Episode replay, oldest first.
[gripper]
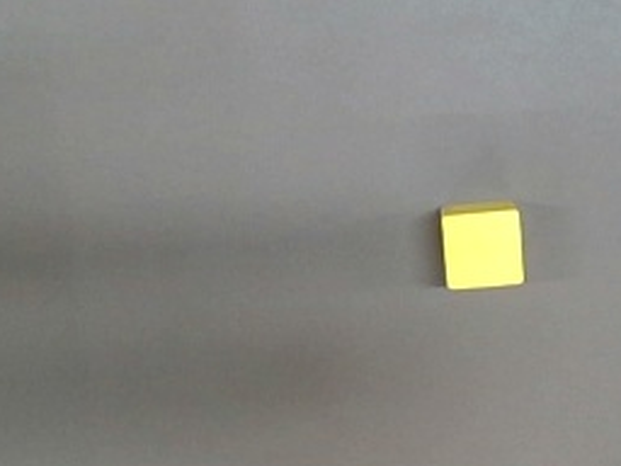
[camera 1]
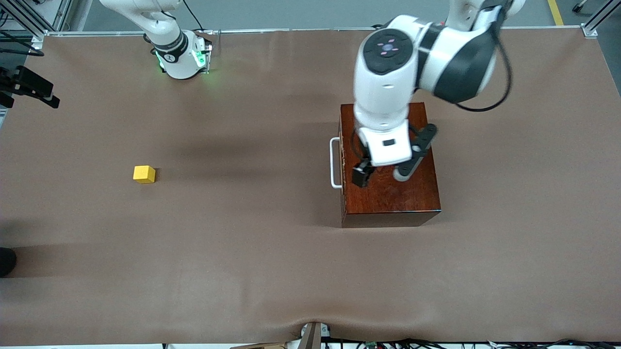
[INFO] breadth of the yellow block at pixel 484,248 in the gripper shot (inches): 2
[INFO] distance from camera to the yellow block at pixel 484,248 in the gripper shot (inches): 24
